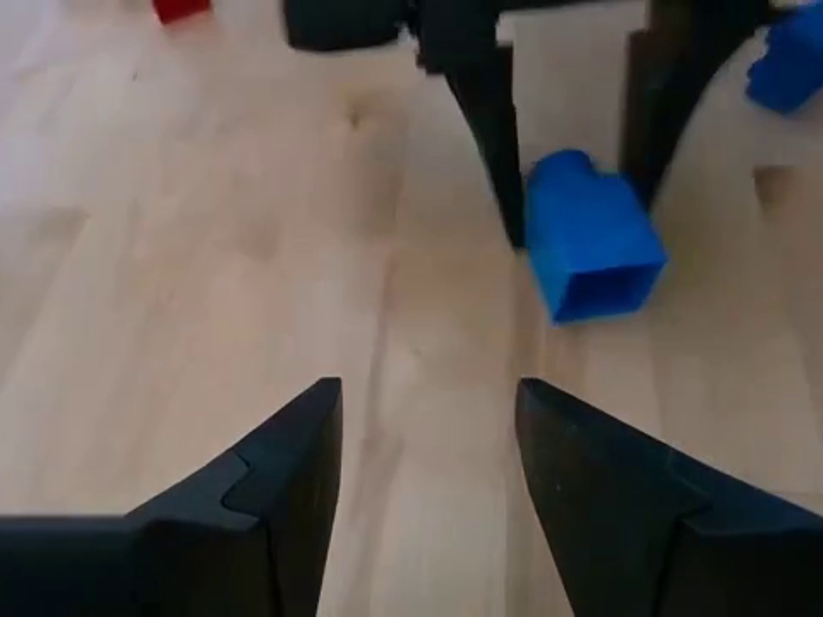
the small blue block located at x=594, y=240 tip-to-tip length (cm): 6.2
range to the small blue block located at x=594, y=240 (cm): 17.6
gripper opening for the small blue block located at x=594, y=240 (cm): 4.0
